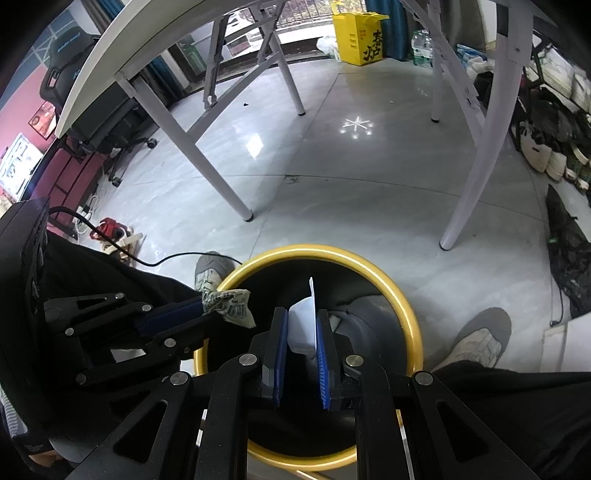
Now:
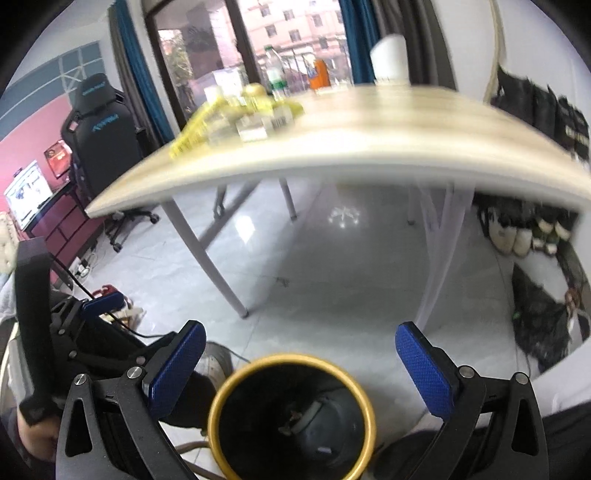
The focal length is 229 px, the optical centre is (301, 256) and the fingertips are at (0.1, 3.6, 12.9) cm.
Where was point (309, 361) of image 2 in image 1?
[329, 253]
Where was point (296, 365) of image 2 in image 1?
[311, 260]
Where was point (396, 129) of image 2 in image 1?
out of view
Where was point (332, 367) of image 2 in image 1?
[360, 265]
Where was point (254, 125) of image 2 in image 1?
out of view
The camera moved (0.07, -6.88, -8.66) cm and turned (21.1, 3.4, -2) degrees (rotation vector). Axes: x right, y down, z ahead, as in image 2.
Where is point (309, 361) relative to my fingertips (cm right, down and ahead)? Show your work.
Same point in image 1: (329, 253)
Lens distortion: too large to triangulate
Depth by eye ≈ 30.0 cm
Right of the camera ≈ 1.1 cm
Down from the camera ≈ 14.8 cm
Offset = (right, down, depth) - fingertips = (1.1, 14.8, 30.0) - (0.1, 3.6, 12.9) = (1.0, 11.2, 17.1) cm
Between the fingers? no
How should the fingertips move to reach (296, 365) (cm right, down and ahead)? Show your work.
Same point in image 1: (311, 260)
Lens distortion: too large to triangulate
Depth by eye ≈ 32.3 cm
Right of the camera ≈ -0.9 cm
Down from the camera ≈ 16.7 cm
Offset = (right, down, depth) - fingertips = (-0.9, 16.7, 32.3) - (0.1, 3.6, 12.9) = (-1.0, 13.1, 19.4) cm
Between the fingers? no
